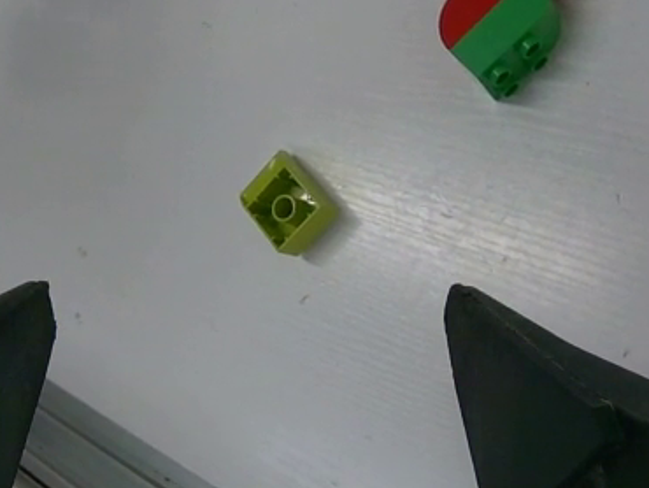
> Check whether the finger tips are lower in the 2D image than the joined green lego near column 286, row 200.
Yep.
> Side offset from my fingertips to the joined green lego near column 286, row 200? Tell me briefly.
Best guess: 1.1 centimetres to the right.
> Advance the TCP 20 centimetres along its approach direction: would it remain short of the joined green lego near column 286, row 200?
nope
